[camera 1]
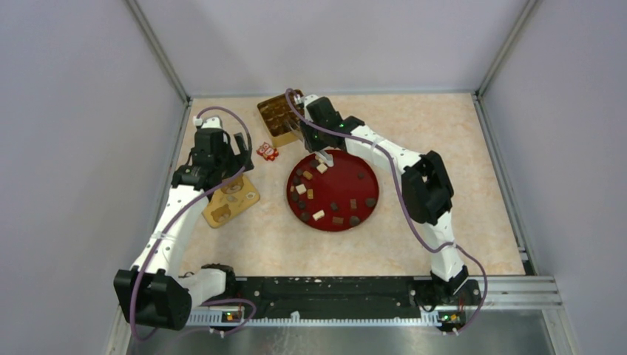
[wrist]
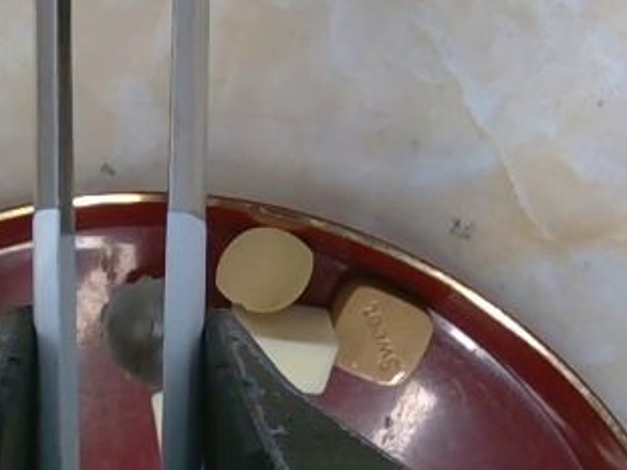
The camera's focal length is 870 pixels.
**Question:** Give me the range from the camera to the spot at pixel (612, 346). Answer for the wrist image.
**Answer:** 10.4in.

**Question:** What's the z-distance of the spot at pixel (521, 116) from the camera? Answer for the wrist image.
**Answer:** 10.0in.

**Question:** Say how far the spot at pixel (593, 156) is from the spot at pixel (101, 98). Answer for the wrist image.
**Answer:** 5.4in.

